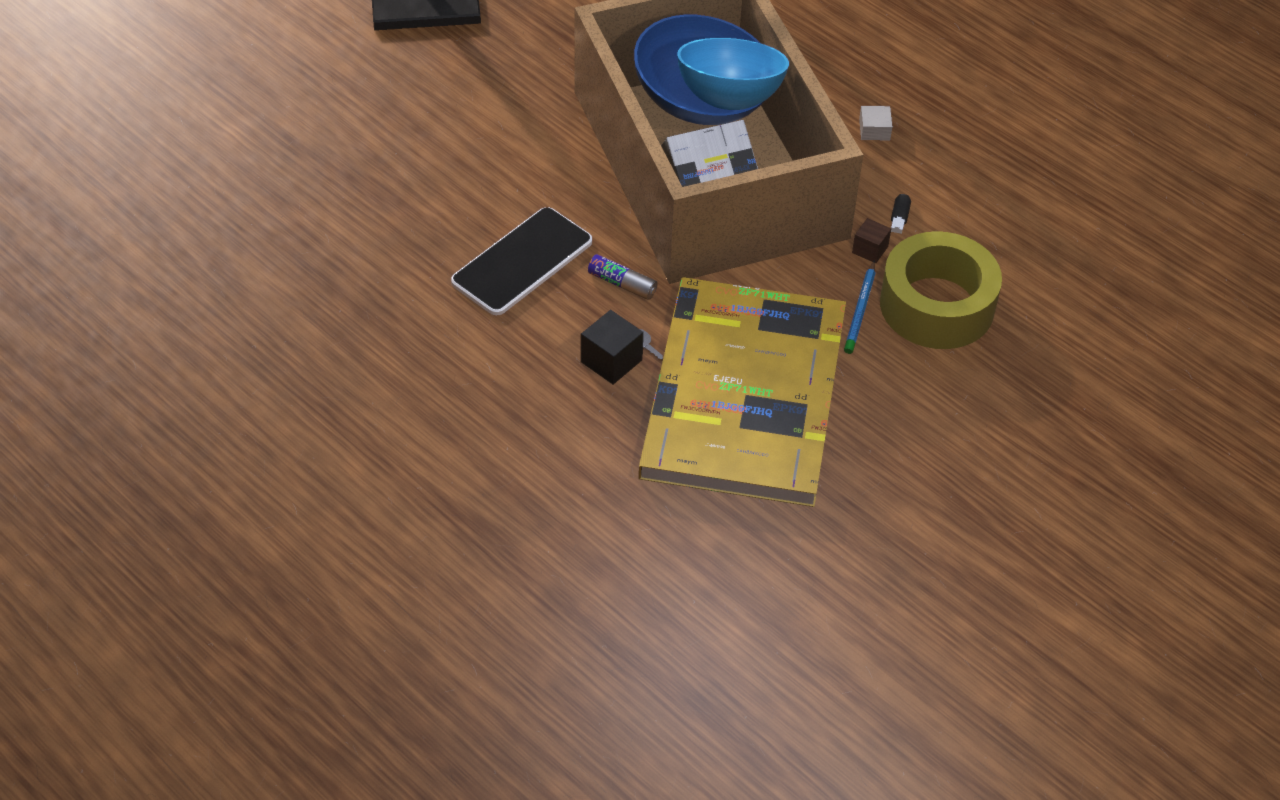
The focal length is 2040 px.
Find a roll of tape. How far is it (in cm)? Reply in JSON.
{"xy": [935, 315], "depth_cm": 197.9}
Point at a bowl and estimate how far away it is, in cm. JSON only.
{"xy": [731, 71], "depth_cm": 213.1}
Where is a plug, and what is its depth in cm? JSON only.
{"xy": [900, 212], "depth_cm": 211.8}
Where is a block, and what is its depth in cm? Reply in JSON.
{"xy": [875, 122], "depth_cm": 219.2}
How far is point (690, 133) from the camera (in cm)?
209.9
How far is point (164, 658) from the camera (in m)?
1.77
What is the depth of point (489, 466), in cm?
190.9
